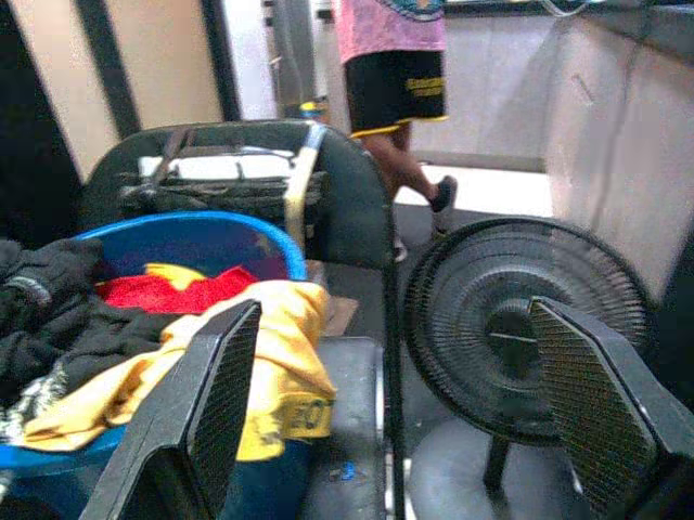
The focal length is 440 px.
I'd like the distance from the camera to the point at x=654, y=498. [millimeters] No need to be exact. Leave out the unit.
68

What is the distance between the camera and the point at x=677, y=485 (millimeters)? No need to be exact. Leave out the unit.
67

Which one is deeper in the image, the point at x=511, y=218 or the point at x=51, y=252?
point at x=511, y=218

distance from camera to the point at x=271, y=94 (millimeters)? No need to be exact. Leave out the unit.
1298

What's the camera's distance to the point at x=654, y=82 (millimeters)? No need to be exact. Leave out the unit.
717

